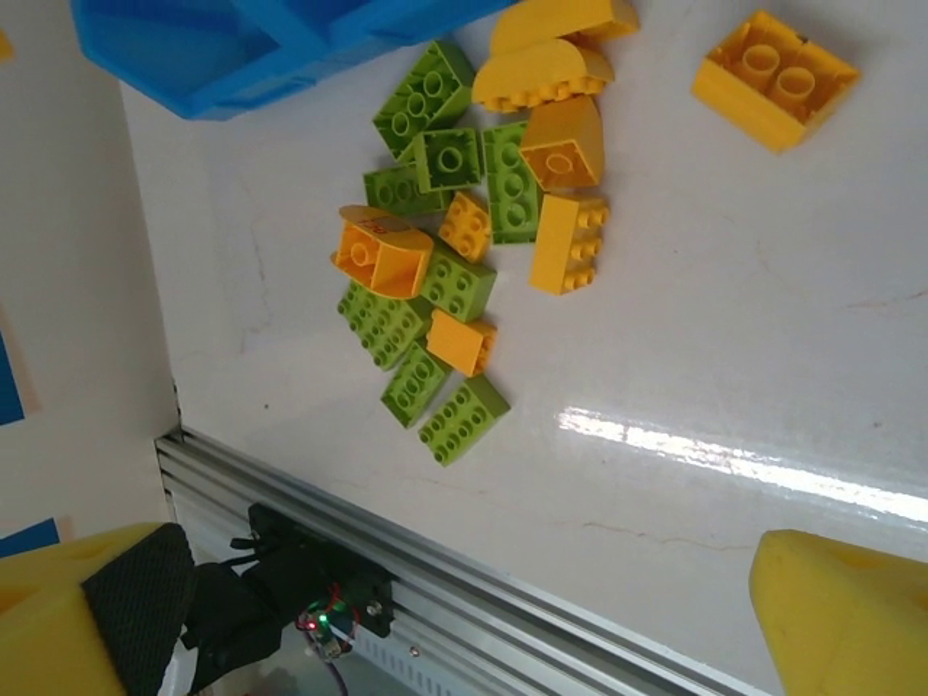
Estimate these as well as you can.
### How far away does the orange lego near (384, 254) sit from the point where this was shot? Round it. Spell it out.
twelve inches

### How far away does the lime green brick near (474, 406) sit from the point where this was shot? Round it. Spell it out.
fourteen inches

### How far away does the orange-yellow brick near (569, 245) sit from the point where this was shot? Round it. Spell it out.
eleven inches

### Determine the physical width of the orange lego near (384, 254). Round it. Spell it out.
two inches

### Tell me if the lime green brick near (474, 406) would slide into a 2 inches opening without touching the sides.
yep

